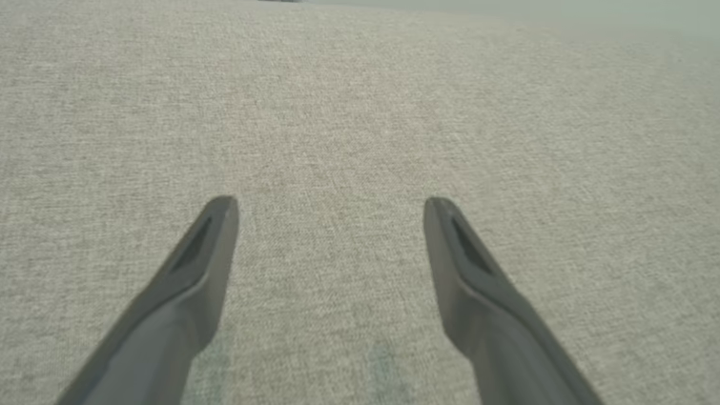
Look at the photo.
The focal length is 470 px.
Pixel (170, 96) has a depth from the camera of 19.3 cm.
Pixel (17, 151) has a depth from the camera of 15.2 cm.
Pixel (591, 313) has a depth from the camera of 16.0 cm.
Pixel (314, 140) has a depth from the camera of 19.1 cm.
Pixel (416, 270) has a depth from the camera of 15.5 cm.
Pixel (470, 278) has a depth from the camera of 8.9 cm.
